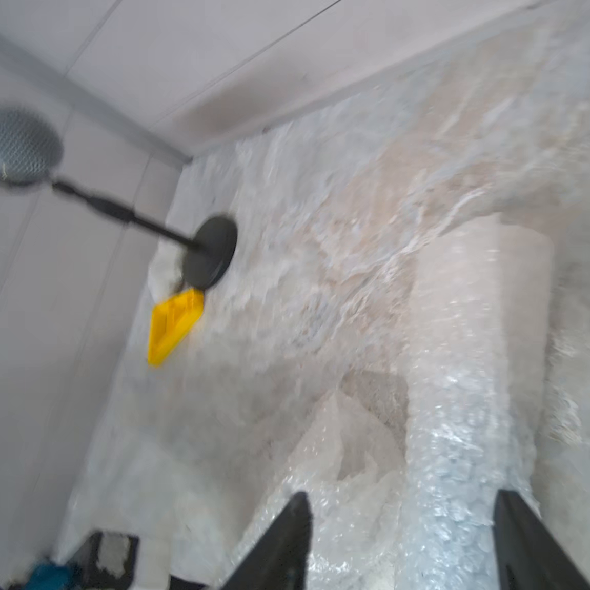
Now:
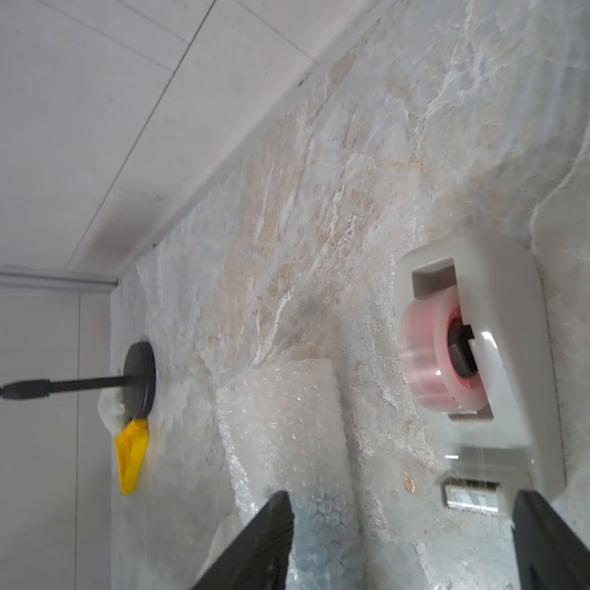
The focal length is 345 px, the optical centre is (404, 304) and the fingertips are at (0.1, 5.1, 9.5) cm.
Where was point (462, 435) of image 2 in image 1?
out of view
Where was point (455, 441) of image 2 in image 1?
out of view
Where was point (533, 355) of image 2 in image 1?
out of view
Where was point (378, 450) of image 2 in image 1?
[584, 351]
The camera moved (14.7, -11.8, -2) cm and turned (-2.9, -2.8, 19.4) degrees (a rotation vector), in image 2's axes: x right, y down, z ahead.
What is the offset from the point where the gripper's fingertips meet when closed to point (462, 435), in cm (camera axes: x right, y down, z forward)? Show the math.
Same point in image 1: out of view, so can't triangulate
Depth ≈ 16.2 cm
Right of the camera ≈ 2.7 cm
Down from the camera ≈ 5.7 cm
Offset = (right, down, depth) − fingertips = (2.7, 5.7, 16.2) − (0.1, 5.1, 9.5) = (2.6, 0.6, 6.7) cm
Between the fingers? no
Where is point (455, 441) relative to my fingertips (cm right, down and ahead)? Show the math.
Same point in image 1: out of view, so can't triangulate
Depth ≈ 16.6 cm
Right of the camera ≈ 2.4 cm
Down from the camera ≈ 6.1 cm
Offset = (right, down, depth) − fingertips = (2.4, 6.1, 16.6) − (0.1, 5.1, 9.5) = (2.3, 1.0, 7.1) cm
Between the fingers? no
